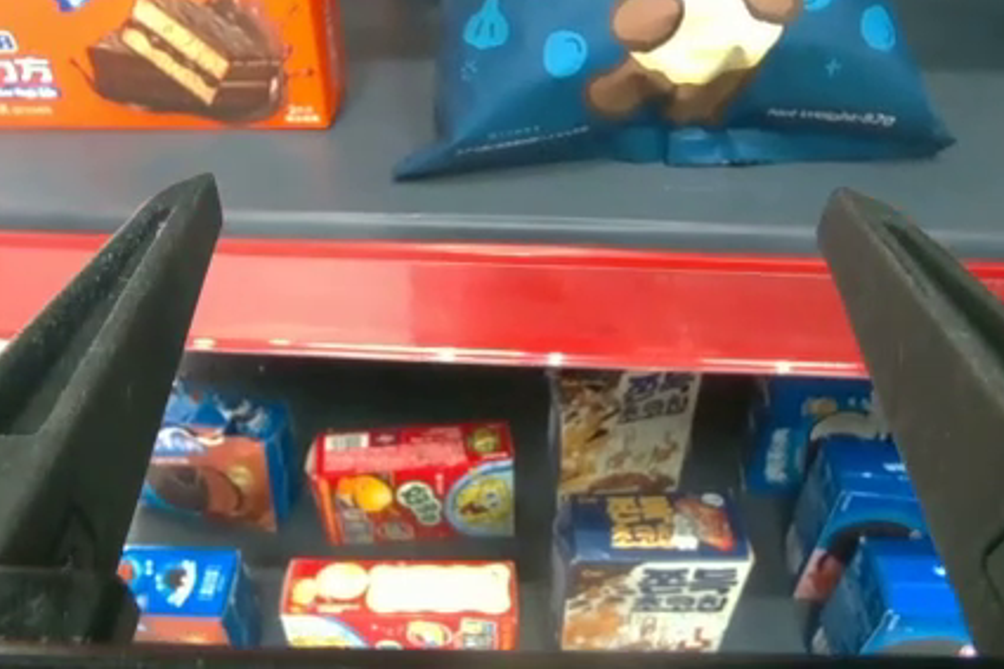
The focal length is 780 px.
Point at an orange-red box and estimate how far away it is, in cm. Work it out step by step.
Location: (355, 601)
Endpoints: (282, 602), (516, 607)
Size in the image = √((516 − 282)² + (607 − 602)²) = 234 px
Real size ≈ 15.5 cm
Distance = focal length × real size ÷ size in the image = 780 × 15.5 ÷ 234 = 51.7 cm
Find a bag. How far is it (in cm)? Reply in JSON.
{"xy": [672, 31], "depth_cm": 25.6}
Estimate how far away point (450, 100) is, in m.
0.281
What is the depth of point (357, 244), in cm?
27.4
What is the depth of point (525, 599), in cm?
57.9
